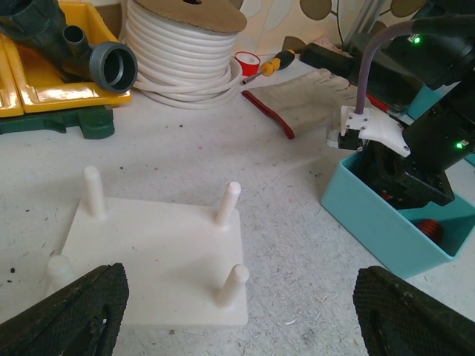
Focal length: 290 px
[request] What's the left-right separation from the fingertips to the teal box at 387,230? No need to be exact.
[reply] Right by 0.15 m.
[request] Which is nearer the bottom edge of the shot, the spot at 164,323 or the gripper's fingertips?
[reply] The spot at 164,323.
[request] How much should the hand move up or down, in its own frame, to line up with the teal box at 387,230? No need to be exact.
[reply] Down by 0.11 m.
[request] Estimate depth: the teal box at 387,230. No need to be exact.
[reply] 0.30 m.
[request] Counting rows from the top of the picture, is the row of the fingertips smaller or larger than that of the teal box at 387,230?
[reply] Larger.
